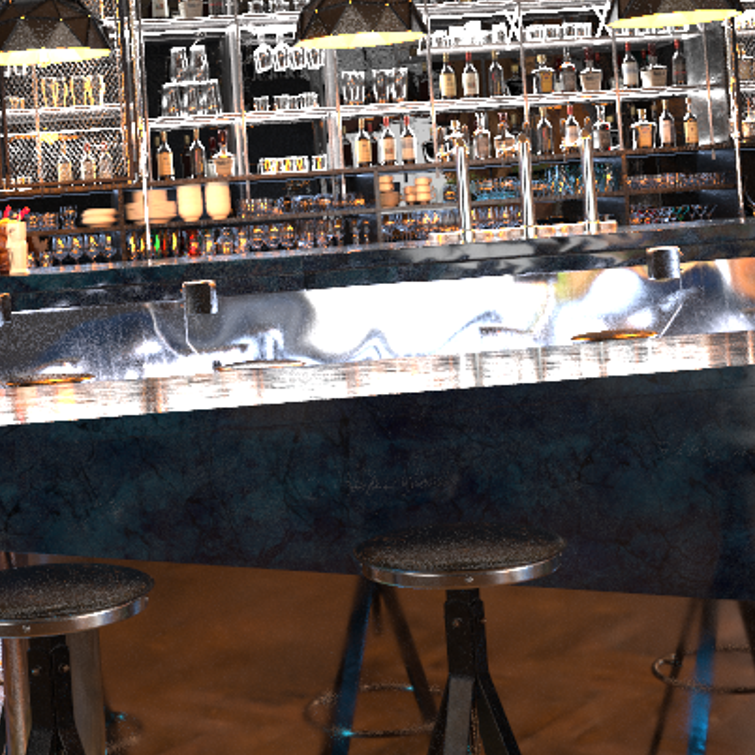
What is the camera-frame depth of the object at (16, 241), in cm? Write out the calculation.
Opposite edges: (13, 215), (19, 274)
Physical size parallel to the image plane ~ 24.1 cm
Size in the image = sqrt((19 - 13)**2 + (274 - 215)**2) = 59 px
Focal length ~ 1670 px
Distance = focal length * physical size / size in the image = 1670 * 24.1 / 59 = 682.2 cm
